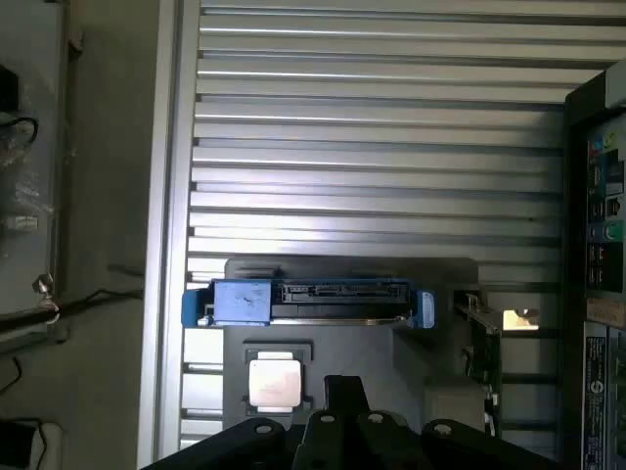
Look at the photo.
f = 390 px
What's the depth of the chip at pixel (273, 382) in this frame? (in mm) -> Approx. 312 mm
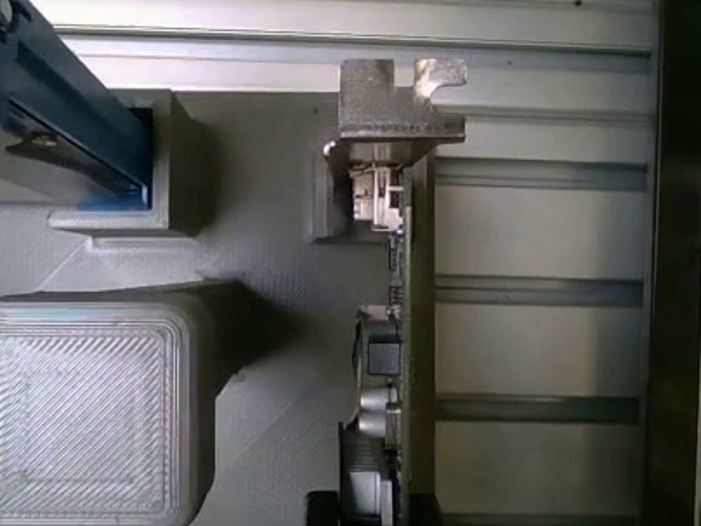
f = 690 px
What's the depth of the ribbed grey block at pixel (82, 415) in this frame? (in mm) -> Approx. 79 mm
